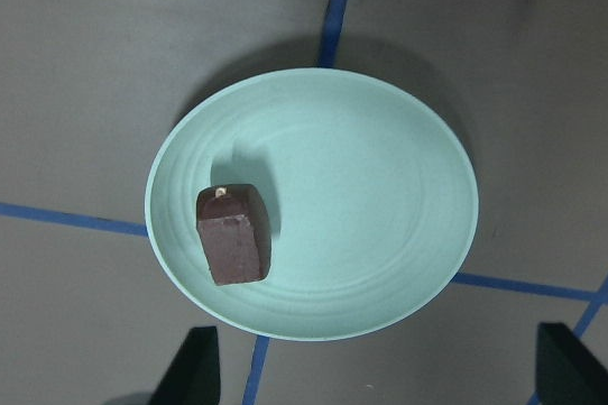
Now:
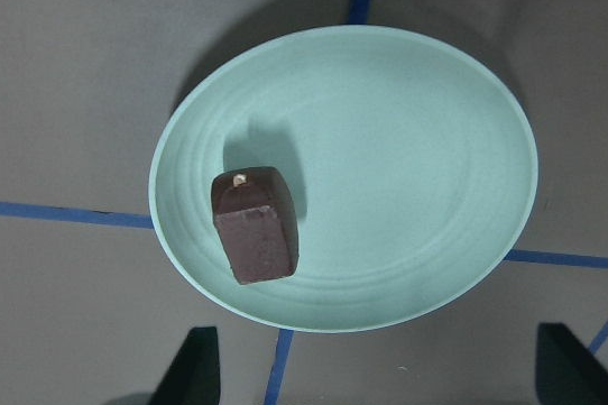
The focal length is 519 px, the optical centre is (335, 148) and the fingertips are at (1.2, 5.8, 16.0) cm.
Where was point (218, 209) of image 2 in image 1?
[200, 215]
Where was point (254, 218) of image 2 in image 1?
[230, 225]
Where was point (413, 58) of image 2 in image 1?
[371, 99]
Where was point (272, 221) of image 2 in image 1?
[246, 229]
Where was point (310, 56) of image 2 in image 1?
[286, 92]
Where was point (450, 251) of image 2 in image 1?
[408, 271]
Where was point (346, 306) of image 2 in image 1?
[315, 318]
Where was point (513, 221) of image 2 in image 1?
[460, 245]
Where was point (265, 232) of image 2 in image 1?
[239, 238]
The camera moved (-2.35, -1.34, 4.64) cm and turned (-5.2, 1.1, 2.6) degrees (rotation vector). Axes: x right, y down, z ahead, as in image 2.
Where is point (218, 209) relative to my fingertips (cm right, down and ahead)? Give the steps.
In image 1: (200, 215)
Lens distortion: small
With the camera's turn undone = (200, 215) rotated by (5.2, -1.1, -2.6) degrees = (193, 174)
Parallax in y = 174 - 209 = -35 px
Pixels from centre = 174 - 148 = 26 px
Depth = (focal length * move down - pixels from centre * move ahead) / parallax = (519 * (-1.34) - 26 * 4.64) / (-35) = (-695.46 - 120.64) / (-35) = -816.1 / (-35) = 23.3 cm
Right of the camera = (x - centre x) * depth / focal length = (218 - 335) * 23.3 / 519 = -5.3 cm
Down from the camera = (y - centre y) * depth / focal length = (209 - 148) * 23.3 / 519 = 2.7 cm
From the fingertips = (right, down, depth) - fingertips = (-5.3, 2.7, 23.3) - (1.2, 5.8, 16.0) = (-6.5, -3.1, 7.3) cm
Between the fingers? no
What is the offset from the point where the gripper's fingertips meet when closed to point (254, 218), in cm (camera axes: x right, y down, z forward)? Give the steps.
In image 1: (230, 225)
Lens distortion: small
With the camera's turn undone = (230, 225) rotated by (5.2, -1.1, -2.6) degrees = (223, 182)
Parallax in y = 182 - 218 = -36 px
Pixels from centre = 182 - 148 = 34 px
Depth = (focal length * move down - pixels from centre * move ahead) / parallax = (519 * (-1.34) - 34 * 4.64) / (-36) = (-695.46 - 157.76) / (-36) = -853.22 / (-36) = 23.7 cm
Right of the camera = (x - centre x) * depth / focal length = (254 - 335) * 23.7 / 519 = -3.7 cm
Down from the camera = (y - centre y) * depth / focal length = (218 - 148) * 23.7 / 519 = 3.2 cm
From the fingertips = (right, down, depth) - fingertips = (-3.7, 3.2, 23.7) - (1.2, 5.8, 16.0) = (-4.9, -2.6, 7.7) cm
Between the fingers? no
